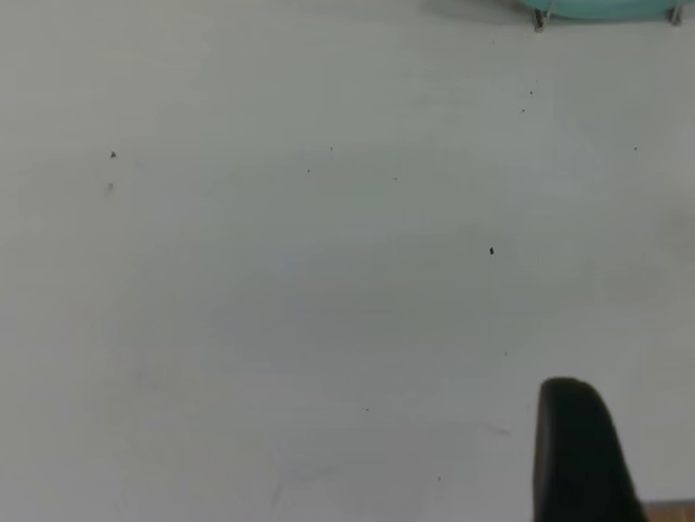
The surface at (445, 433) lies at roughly 423 mm from the camera.
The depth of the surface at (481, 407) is 427 mm.
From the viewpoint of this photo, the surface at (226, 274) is 466 mm away.
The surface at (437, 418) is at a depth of 426 mm.
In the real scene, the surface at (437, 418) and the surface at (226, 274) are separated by 133 mm, point to point.
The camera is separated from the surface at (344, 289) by 458 mm.
